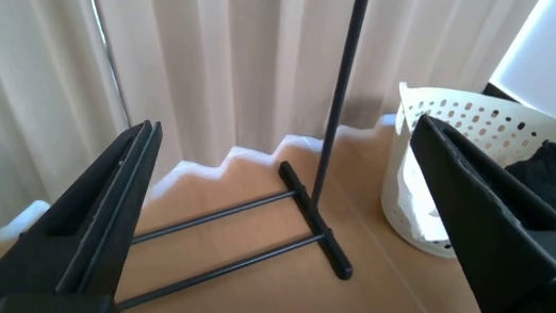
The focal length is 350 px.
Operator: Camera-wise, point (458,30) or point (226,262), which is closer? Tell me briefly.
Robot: Of point (458,30) and point (226,262), nearest the camera position is point (226,262).
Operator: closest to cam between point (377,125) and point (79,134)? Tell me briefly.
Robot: Between point (377,125) and point (79,134), the one closer to the camera is point (79,134).
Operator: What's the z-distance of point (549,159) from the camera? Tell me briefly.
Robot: Measured from the camera, point (549,159) is 736mm away.
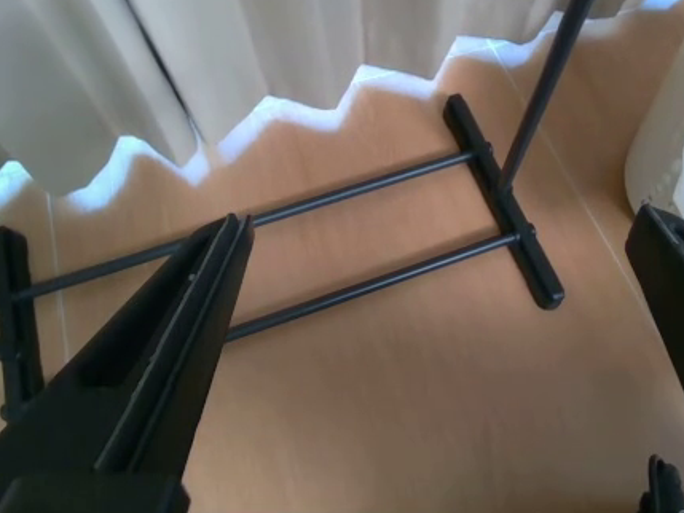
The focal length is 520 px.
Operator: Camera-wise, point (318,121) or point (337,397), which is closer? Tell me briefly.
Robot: Of point (318,121) and point (337,397), nearest the camera position is point (337,397).
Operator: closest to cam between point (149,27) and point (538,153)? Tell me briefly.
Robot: Between point (149,27) and point (538,153), the one closer to the camera is point (149,27).
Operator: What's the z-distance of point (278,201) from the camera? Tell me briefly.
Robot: Measured from the camera, point (278,201) is 886mm away.
